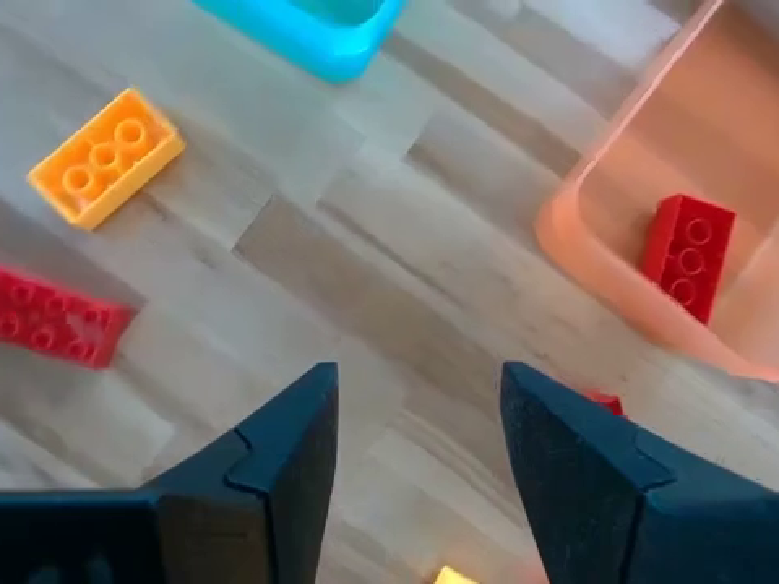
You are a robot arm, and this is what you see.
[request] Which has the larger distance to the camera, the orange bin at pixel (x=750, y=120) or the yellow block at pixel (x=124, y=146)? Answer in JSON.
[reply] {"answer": "orange bin"}
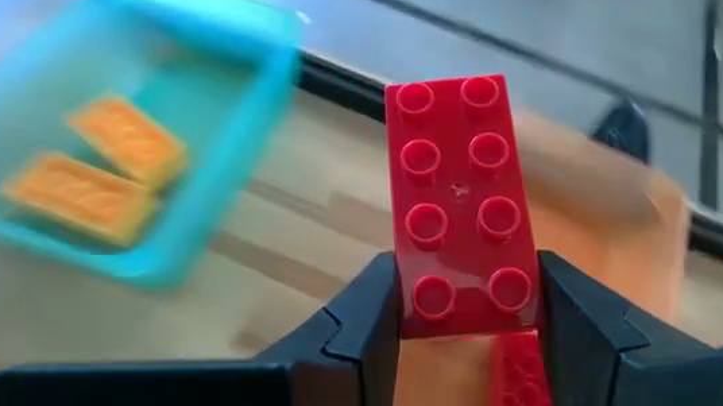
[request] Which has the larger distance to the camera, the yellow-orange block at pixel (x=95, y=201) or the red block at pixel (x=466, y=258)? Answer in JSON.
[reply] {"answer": "yellow-orange block"}
